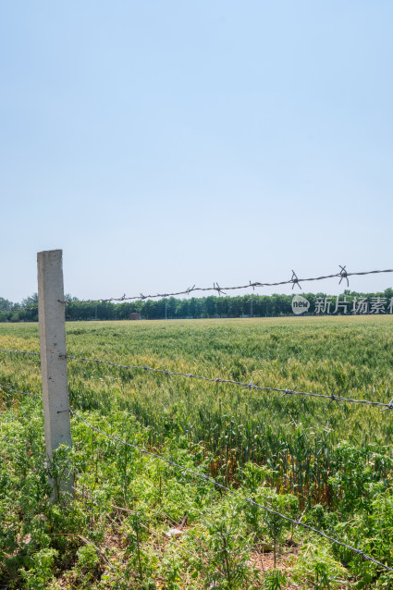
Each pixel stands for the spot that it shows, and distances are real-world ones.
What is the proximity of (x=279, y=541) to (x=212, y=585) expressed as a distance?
1.60 feet

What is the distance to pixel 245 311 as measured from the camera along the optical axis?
57.4 metres

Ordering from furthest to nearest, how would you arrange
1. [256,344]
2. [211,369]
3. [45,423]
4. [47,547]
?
[256,344], [211,369], [45,423], [47,547]

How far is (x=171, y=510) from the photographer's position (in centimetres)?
301

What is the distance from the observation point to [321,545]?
2.44 metres

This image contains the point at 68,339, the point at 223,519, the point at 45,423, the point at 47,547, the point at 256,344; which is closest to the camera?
the point at 223,519

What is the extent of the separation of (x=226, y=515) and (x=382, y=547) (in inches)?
35.1

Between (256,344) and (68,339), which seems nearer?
(256,344)

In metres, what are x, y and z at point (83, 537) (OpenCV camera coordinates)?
(-0.79, 1.71, 3.10)

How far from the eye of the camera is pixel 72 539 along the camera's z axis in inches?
124

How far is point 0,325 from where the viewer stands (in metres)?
66.2

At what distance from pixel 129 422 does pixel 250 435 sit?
53.3 inches

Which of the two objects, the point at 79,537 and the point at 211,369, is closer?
the point at 79,537

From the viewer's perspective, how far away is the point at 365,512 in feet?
8.75

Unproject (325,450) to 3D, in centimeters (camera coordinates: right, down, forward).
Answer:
(121, 148, 421)

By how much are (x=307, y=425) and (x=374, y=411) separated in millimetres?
826

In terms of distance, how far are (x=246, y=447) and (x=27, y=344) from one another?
16.6m

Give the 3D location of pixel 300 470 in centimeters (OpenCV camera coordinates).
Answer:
(100, 169, 428)

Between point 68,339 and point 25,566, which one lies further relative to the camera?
point 68,339

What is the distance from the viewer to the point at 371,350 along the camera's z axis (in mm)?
13438

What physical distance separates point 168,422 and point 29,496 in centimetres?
234

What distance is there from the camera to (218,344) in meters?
18.3

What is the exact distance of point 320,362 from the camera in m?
10.5
